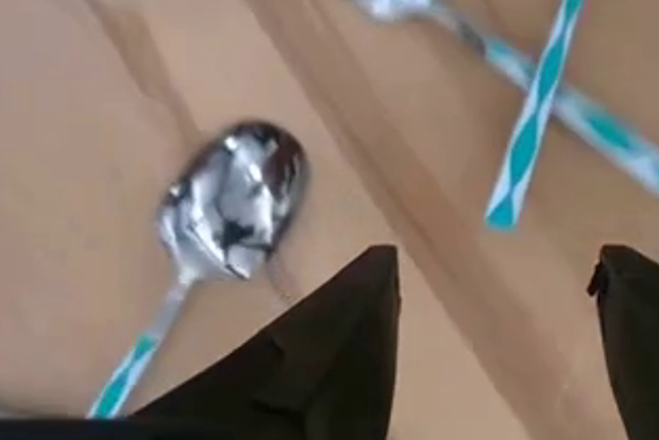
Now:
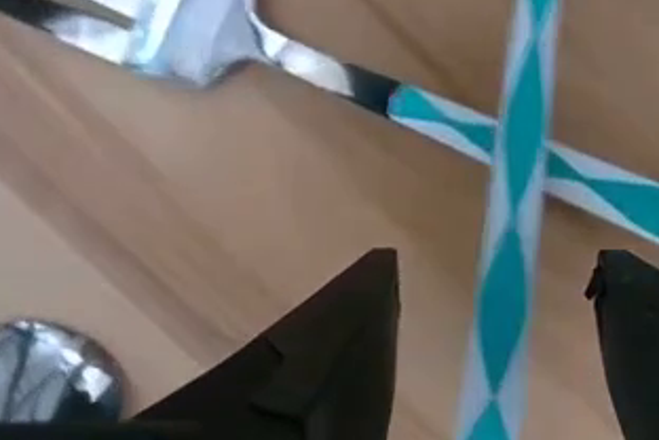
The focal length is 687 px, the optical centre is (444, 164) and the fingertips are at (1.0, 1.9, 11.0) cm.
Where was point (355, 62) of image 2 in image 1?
[471, 26]
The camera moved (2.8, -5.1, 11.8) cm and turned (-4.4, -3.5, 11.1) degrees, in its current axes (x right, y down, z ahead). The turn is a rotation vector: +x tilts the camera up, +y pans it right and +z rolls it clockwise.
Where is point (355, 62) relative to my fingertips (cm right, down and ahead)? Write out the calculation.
Same point in image 1: (471, 26)
Lens distortion: small
Corrected for the turn = (471, 26) rotated by (4.4, 3.5, -11.1) degrees = (481, -37)
Shift in x = 481 - 355 = 126 px
Pixels from centre = 481 - 444 = 37 px
Depth = (focal length * move right - pixels from centre * move ahead) / shift = (687 * 2.8 - 37 * 11.8) / 126 = (1923.6 - 436.6) / 126 = 1487 / 126 = 11.8 cm
Right of the camera = (x - centre x) * depth / focal length = (355 - 444) * 11.8 / 687 = -1.5 cm
Down from the camera = (y - centre y) * depth / focal length = (62 - 164) * 11.8 / 687 = -1.8 cm
Offset = (right, down, depth) - fingertips = (-1.5, -1.8, 11.8) - (1.0, 1.9, 11.0) = (-2.5, -3.7, 0.8) cm
Between the fingers? no
